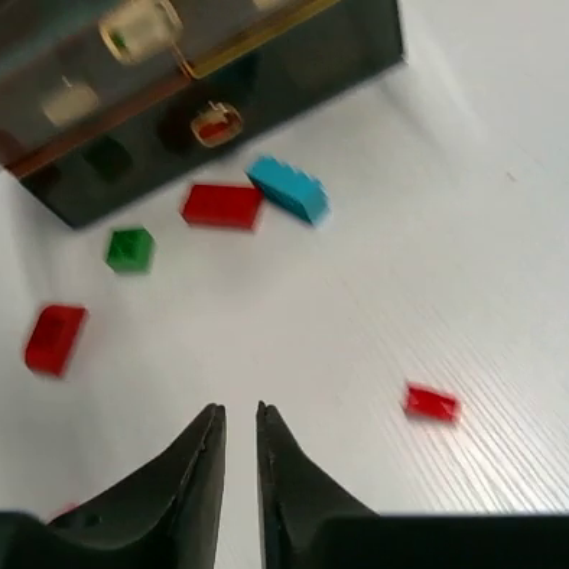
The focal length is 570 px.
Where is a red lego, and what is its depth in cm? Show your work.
Position in the image: (57, 328)
Edges: (40, 371), (66, 304)
Size in the image = sqrt((66 - 40)**2 + (371 - 304)**2) = 72 px
Real size ~ 6.0 cm
Depth = focal length * real size / size in the image = 570 * 6.0 / 72 = 47.5 cm
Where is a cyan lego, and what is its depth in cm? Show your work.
Position in the image: (295, 191)
Edges: (252, 165), (327, 210)
Size in the image = sqrt((327 - 252)**2 + (210 - 165)**2) = 87 px
Real size ~ 7.0 cm
Depth = focal length * real size / size in the image = 570 * 7.0 / 87 = 45.9 cm
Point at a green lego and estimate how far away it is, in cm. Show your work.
Position in the image: (130, 249)
Edges: (129, 228), (129, 272)
Size in the image = 272 - 228 = 44 px
Real size ~ 3.8 cm
Depth = focal length * real size / size in the image = 570 * 3.8 / 44 = 49.2 cm
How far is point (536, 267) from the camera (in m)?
0.371
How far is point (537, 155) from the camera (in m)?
0.400
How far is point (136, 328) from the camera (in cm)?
46.2
